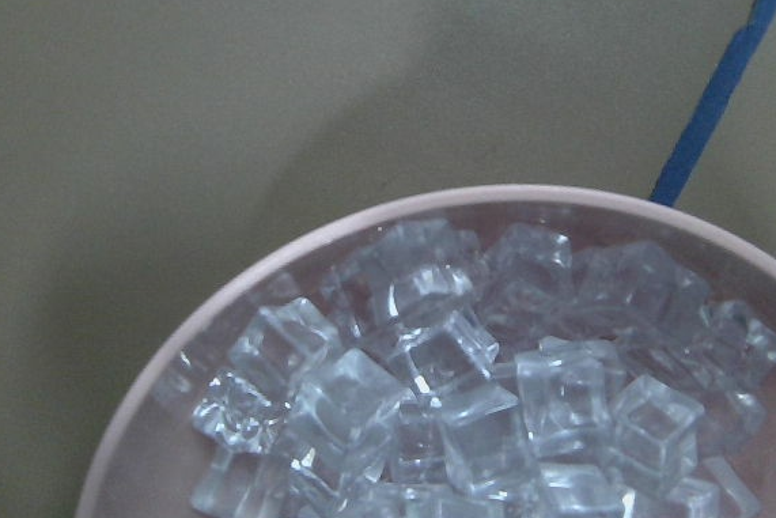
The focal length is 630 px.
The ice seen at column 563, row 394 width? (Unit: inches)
Looks like 0.9 in.

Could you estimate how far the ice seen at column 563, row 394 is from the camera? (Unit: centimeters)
Maybe 17.7 cm.

